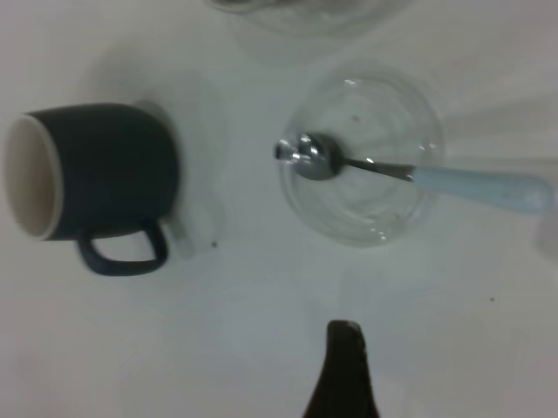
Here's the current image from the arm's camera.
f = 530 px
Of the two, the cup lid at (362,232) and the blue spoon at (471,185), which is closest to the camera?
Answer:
The blue spoon.
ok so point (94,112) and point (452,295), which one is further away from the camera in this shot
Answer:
Point (94,112).
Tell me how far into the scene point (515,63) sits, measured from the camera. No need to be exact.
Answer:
22 cm.
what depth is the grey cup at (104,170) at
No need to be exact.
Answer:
32 cm.
